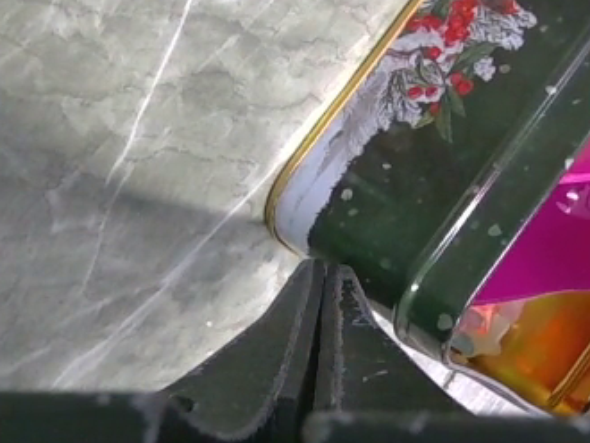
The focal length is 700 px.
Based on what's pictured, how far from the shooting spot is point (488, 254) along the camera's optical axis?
136mm

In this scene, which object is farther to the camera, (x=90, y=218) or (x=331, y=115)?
(x=331, y=115)

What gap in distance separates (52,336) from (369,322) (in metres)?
0.070

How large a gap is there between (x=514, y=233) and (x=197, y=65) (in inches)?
2.72

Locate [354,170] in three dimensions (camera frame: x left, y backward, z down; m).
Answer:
(-0.014, -0.156, -0.011)

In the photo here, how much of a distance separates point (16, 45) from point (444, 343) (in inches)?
3.71

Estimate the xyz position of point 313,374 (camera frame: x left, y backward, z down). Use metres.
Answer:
(-0.003, -0.090, 0.019)

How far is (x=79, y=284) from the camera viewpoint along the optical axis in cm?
14.1

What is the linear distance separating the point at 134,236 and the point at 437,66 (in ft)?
0.245

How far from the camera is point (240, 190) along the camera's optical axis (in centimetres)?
15.8

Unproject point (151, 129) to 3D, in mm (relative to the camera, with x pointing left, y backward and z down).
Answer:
(27, -133, -17)

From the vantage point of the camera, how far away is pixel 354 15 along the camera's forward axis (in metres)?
0.152

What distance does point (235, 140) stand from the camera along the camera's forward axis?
0.487 ft

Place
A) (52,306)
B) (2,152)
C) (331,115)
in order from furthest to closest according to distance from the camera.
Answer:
1. (331,115)
2. (52,306)
3. (2,152)

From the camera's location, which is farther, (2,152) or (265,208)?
(265,208)

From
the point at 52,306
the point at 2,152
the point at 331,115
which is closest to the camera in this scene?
the point at 2,152

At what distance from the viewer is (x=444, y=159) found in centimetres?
14.7

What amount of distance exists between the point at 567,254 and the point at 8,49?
170 mm

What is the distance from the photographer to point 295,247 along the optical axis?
16.7 centimetres

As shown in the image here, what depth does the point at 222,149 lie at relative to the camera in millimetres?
147

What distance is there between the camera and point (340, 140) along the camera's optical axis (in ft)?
0.526

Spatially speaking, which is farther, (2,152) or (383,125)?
(383,125)

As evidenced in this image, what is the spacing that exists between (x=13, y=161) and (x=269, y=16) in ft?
0.178
